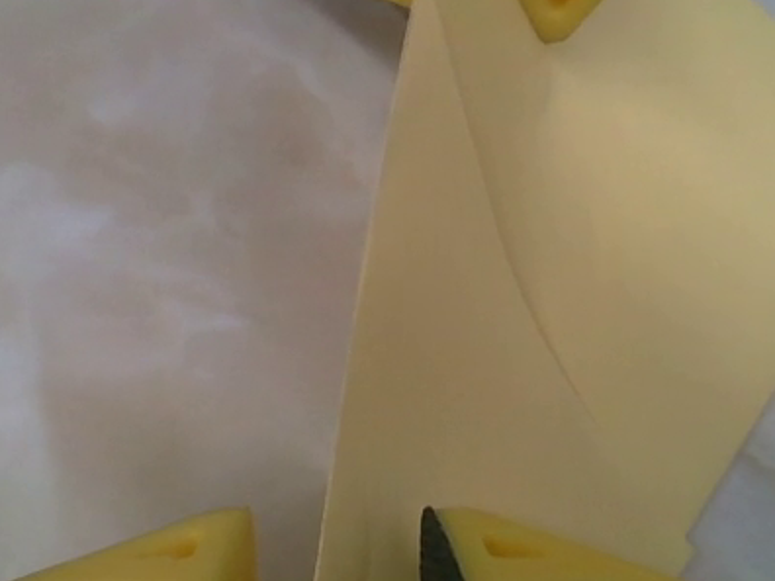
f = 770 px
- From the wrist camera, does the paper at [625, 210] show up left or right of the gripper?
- I'm going with right.
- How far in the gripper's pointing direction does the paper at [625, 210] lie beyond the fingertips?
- 6.5 centimeters or so.
